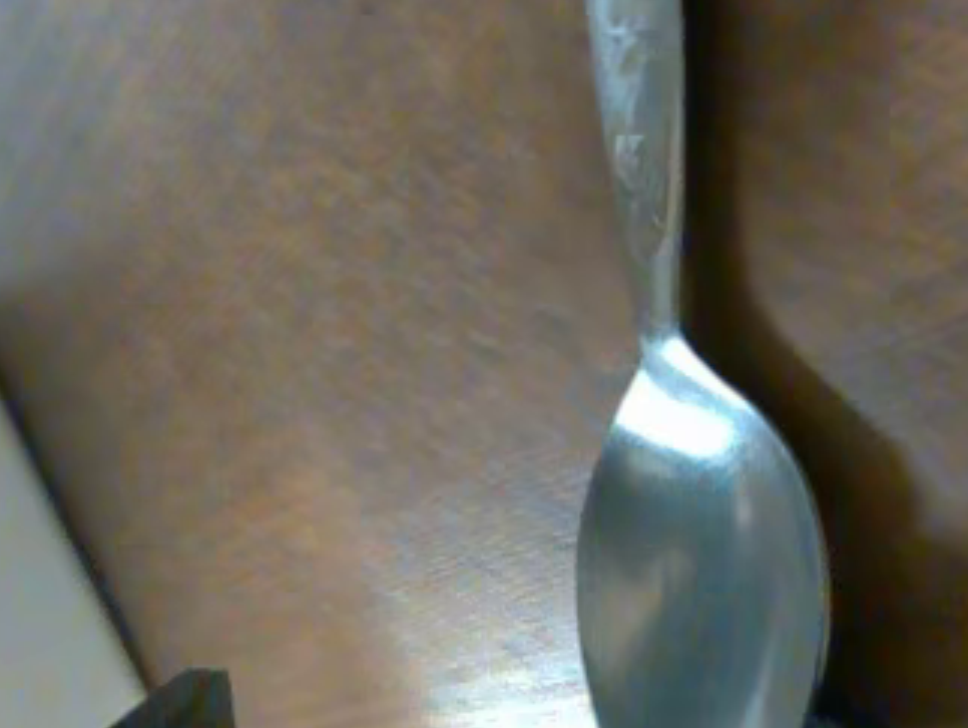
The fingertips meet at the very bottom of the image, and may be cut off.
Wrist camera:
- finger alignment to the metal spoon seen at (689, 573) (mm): right: 17, up: 19
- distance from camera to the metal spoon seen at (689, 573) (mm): 85
